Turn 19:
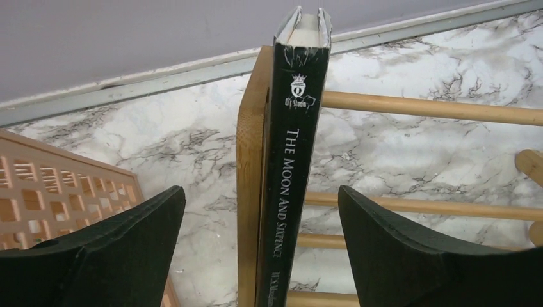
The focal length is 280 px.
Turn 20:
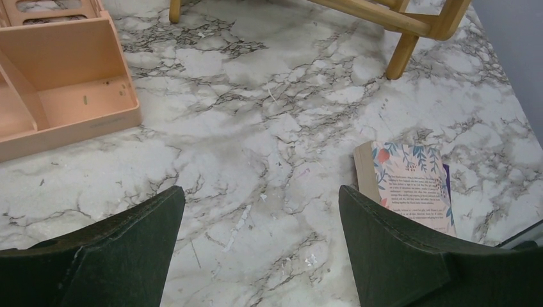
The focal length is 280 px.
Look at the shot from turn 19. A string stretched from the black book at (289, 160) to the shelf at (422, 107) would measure 19.8 centimeters.
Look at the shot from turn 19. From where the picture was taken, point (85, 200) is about 22.8 centimeters away.
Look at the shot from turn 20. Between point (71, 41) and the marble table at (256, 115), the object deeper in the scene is the marble table at (256, 115).
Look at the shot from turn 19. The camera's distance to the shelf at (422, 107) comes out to 24.4 centimeters.
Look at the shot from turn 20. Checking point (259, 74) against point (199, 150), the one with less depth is point (199, 150).
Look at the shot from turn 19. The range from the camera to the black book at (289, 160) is 9.8 centimeters.
